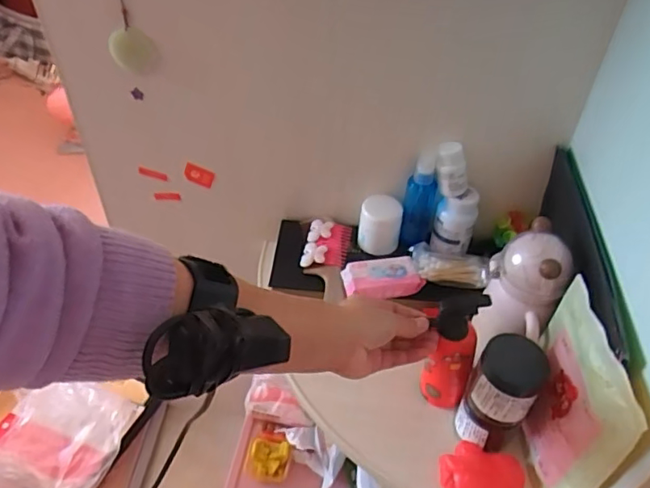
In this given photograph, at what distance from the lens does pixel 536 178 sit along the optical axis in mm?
686

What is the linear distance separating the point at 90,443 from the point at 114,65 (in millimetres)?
746

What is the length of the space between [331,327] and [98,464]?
770 millimetres

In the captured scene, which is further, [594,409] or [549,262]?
[549,262]

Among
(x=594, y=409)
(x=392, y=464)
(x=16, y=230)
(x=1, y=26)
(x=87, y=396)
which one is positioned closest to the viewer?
(x=16, y=230)

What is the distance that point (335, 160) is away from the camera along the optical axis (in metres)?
0.74

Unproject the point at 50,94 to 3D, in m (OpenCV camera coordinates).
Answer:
(-1.100, -0.601, 2.193)

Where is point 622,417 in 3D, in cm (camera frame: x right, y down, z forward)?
(22.7, 13.2, 41.8)

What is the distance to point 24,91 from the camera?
7.376 feet

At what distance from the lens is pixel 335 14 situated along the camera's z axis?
0.49m

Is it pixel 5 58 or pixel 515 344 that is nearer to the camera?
pixel 515 344

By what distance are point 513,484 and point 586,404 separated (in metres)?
0.13

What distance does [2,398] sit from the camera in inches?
44.17

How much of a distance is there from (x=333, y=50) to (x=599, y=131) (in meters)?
0.28

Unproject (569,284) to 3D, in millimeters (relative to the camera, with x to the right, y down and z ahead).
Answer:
(227, 38, 509)

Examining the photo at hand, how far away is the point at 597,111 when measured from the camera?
0.55 m

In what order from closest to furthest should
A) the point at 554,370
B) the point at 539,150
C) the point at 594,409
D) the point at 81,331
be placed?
the point at 81,331
the point at 594,409
the point at 554,370
the point at 539,150

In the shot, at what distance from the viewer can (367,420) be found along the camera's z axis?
0.60m

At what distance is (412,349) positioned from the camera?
0.53 meters

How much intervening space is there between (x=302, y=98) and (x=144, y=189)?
0.861 ft

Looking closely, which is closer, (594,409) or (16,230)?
(16,230)

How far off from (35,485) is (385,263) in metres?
0.77

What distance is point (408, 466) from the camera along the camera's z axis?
0.56 meters
